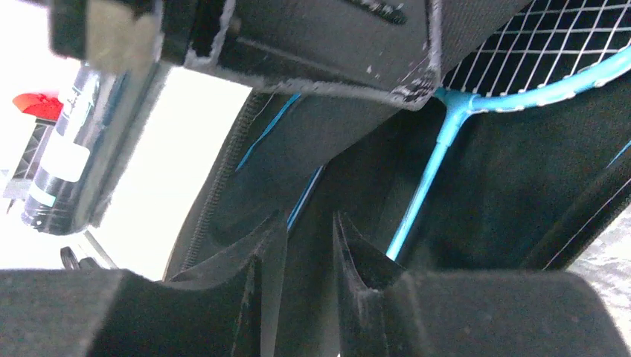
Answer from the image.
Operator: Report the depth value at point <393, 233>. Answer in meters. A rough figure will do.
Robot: 0.25 meters
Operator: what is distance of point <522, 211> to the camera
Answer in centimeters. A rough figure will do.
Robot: 20 centimeters
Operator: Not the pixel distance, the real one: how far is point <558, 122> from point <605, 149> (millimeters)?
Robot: 28 millimeters
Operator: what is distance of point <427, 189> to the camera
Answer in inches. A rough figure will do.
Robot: 10 inches
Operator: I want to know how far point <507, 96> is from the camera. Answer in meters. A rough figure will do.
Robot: 0.21 meters
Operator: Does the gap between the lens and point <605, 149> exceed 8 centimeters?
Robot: Yep
